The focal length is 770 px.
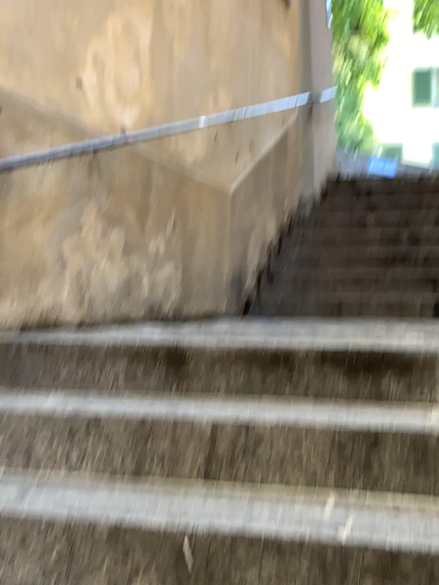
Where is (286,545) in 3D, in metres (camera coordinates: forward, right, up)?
(1.42, 0.12, -0.47)

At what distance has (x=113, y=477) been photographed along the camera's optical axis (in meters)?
1.82

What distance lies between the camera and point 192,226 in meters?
3.99

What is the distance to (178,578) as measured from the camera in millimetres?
1475

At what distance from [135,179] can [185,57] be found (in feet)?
3.09

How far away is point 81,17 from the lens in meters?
2.85

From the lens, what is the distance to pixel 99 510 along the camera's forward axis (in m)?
1.57

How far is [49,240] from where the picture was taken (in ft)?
8.55

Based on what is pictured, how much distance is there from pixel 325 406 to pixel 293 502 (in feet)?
0.86

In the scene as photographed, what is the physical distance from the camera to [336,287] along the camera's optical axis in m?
4.87

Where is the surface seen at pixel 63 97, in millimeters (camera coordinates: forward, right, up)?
(2709, -549, 690)

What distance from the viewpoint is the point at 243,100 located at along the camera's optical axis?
15.9ft

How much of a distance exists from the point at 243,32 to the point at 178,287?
205 cm

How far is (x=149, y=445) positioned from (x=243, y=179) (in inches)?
127

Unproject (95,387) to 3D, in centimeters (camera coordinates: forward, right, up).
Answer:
(215, -34, -27)

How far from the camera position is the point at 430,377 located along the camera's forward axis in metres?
1.96

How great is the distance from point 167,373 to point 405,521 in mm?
830
